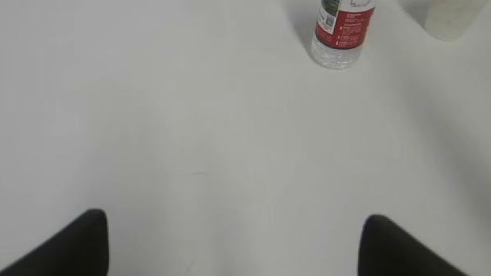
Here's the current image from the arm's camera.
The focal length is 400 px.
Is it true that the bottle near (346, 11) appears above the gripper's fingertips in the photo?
Yes.

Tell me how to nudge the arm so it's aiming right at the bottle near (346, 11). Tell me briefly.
Just 121 mm to the right and 36 mm up.

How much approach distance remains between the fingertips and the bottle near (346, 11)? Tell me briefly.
361 mm.

